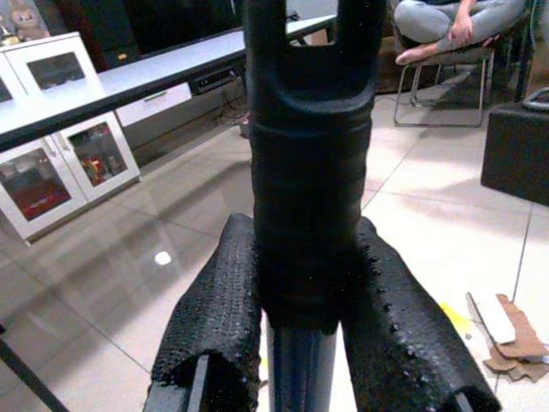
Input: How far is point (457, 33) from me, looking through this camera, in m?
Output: approximately 1.619m
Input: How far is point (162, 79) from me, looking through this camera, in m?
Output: approximately 0.858m
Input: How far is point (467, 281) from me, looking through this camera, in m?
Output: approximately 0.970m
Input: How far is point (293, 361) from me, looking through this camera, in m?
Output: approximately 0.090m
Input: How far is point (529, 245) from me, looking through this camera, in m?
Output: approximately 1.032m
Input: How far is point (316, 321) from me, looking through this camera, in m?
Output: approximately 0.080m
